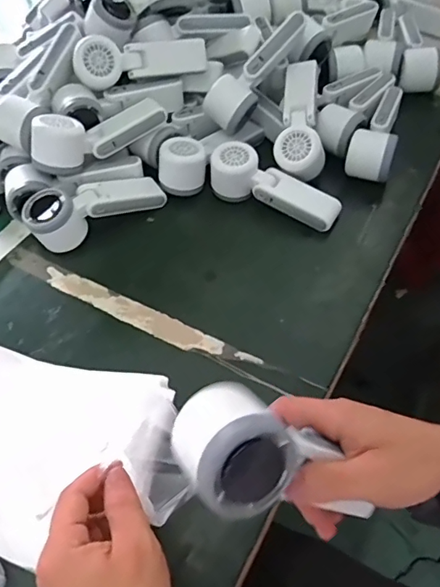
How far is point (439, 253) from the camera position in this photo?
138.9 centimetres

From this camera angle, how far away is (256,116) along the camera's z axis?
27.07 inches

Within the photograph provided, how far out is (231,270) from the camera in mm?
578

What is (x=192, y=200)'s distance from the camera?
63.3 centimetres

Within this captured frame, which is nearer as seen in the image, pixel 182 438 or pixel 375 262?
pixel 182 438

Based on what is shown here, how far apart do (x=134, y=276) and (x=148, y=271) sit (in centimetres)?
1.7

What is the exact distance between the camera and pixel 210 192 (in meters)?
0.64

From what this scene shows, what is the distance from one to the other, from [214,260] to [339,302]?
152mm

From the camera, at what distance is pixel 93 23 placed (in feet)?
2.14

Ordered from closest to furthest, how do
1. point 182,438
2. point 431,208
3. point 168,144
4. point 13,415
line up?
1. point 182,438
2. point 13,415
3. point 168,144
4. point 431,208

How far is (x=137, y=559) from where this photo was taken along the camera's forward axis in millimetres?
284

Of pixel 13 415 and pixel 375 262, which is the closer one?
pixel 13 415

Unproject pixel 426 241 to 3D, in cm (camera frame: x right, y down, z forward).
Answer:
(58.2, -14.8, 138.4)

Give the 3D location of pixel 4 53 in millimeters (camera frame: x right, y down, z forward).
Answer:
(-301, -335, 700)

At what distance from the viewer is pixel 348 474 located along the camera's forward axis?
0.974 feet

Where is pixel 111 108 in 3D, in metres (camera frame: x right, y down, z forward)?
(-0.139, -0.236, 0.637)

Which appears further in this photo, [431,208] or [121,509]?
[431,208]

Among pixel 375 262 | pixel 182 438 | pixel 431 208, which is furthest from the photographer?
pixel 431 208

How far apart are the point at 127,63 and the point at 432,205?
934 millimetres

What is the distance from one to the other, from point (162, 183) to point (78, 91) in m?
0.15

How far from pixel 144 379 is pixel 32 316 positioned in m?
0.17

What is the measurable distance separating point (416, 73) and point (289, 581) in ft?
2.23

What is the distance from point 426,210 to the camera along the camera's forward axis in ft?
4.25
